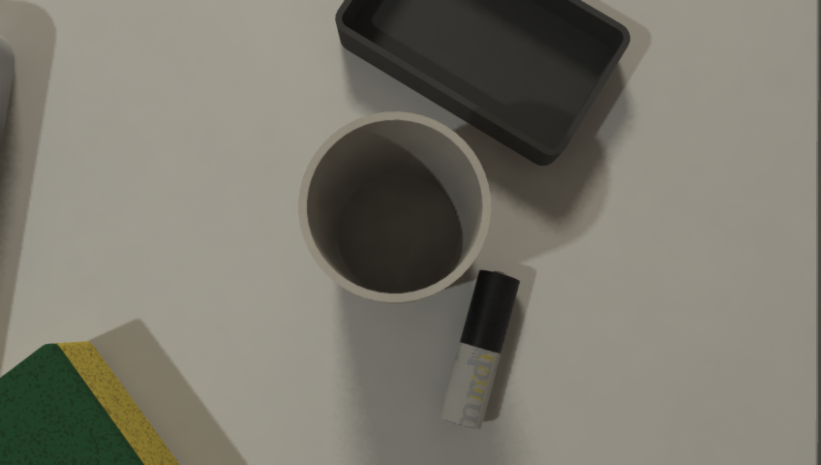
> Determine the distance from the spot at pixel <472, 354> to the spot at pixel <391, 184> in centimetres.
8 centimetres
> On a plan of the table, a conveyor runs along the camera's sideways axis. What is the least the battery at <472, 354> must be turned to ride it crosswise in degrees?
14 degrees
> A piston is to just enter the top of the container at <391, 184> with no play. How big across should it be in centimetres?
6 centimetres
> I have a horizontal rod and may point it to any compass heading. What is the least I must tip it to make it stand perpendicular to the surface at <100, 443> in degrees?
90 degrees
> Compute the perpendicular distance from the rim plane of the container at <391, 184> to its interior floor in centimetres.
8 centimetres
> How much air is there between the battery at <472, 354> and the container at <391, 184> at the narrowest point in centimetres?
1 centimetre
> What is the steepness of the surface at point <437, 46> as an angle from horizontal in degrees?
0 degrees
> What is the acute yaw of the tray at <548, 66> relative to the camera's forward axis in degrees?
60 degrees
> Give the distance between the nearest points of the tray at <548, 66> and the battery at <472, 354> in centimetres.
5 centimetres
